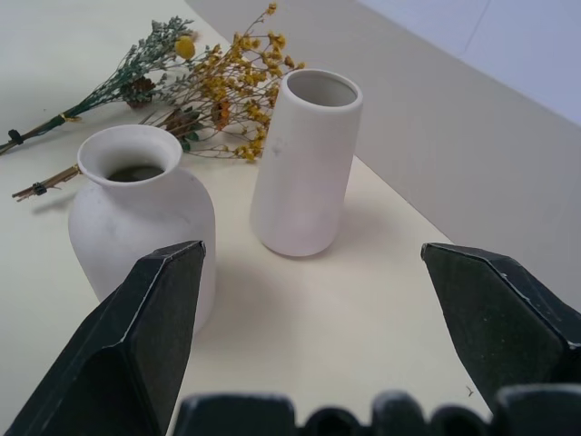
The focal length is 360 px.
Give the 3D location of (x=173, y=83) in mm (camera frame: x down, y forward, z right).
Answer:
(-177, 468, -147)

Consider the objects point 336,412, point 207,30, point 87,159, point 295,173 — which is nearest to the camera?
point 336,412

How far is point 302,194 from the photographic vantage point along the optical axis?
278 millimetres

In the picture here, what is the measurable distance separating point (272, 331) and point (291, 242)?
0.08m

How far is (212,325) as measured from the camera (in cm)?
26.2

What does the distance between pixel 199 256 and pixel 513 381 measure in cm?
7.6

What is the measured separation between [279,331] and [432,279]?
0.620 feet

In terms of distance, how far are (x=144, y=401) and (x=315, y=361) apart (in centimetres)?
21.3

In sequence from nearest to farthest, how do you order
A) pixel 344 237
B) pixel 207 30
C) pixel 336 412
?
pixel 336 412 → pixel 344 237 → pixel 207 30

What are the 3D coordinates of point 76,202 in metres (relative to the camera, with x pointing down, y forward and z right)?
(-0.008, 0.182, -0.107)

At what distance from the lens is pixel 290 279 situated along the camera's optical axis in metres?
0.30

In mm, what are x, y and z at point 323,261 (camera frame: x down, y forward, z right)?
(39, 325, 34)

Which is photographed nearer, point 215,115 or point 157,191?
point 157,191

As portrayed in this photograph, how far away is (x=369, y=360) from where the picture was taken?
266 mm

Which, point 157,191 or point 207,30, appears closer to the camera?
point 157,191

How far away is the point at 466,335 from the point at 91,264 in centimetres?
18.2

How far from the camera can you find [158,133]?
0.19m

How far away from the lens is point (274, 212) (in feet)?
0.97

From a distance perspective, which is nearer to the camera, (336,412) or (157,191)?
(336,412)

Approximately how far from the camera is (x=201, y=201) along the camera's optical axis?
19.7cm

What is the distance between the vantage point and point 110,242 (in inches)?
6.94

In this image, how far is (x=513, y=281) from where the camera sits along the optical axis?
70 millimetres
